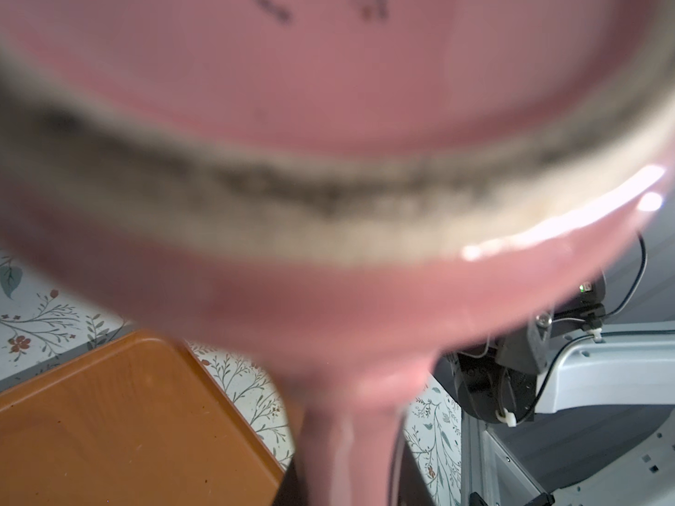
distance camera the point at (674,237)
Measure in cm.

The camera is 50.7 cm from the point at (674,237).

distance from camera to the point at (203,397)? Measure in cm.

It's roughly 32.4 cm from the lens.

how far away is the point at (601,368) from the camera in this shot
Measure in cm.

I'd estimate 25.3 cm.

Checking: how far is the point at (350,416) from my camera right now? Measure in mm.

The point at (350,416) sits about 50 mm away.

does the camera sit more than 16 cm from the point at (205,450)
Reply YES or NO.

YES

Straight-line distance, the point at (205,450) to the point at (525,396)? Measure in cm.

Around 29.3 cm, point to point.

